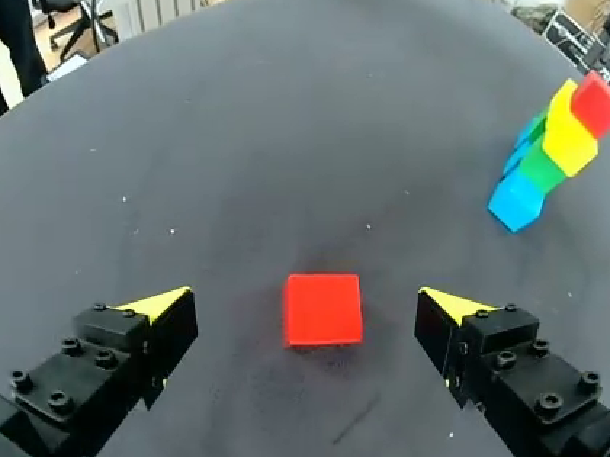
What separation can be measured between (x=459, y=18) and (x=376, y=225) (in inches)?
16.06

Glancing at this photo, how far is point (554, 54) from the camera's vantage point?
39.6 cm

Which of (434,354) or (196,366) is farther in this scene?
(196,366)

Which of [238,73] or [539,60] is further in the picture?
[539,60]

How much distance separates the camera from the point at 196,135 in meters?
0.182

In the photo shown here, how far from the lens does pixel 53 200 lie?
147mm

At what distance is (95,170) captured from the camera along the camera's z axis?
0.526 feet

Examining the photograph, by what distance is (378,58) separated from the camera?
249 mm

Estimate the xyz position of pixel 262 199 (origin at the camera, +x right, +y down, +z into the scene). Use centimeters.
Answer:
(-2.4, -1.6, 17.2)

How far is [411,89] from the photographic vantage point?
237 mm

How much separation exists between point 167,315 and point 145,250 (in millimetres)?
74

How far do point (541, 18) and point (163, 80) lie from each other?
14.209 feet

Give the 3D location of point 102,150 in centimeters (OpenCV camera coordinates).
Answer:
(-13.5, -4.7, 16.7)

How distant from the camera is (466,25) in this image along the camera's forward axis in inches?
13.22

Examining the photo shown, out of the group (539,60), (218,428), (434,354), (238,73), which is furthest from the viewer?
(539,60)

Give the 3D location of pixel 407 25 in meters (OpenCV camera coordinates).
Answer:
(0.122, -0.239, 0.292)

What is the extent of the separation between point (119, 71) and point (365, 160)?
21.2 centimetres

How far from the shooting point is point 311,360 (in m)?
0.141

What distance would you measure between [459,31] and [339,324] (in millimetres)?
417

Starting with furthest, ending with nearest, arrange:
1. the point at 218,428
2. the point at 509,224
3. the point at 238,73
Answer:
the point at 238,73 → the point at 509,224 → the point at 218,428

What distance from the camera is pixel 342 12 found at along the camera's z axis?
0.920ft

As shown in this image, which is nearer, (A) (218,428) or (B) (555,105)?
(A) (218,428)

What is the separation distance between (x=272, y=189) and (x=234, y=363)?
0.322 feet
